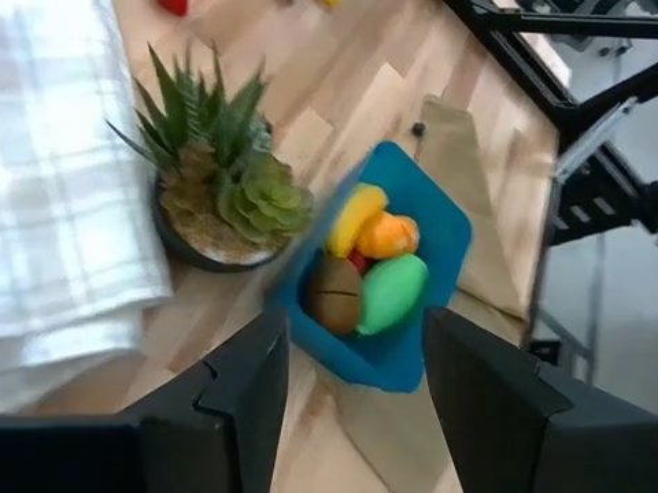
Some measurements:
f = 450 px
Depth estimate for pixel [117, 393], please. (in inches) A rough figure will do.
~11 inches.

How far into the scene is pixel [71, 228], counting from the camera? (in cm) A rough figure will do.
~27 centimetres.

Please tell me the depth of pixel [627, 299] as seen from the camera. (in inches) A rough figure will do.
~106 inches.

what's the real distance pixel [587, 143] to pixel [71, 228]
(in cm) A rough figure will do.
~71 centimetres.

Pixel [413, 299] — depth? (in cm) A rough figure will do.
~40 centimetres.

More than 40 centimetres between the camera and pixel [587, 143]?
Yes.

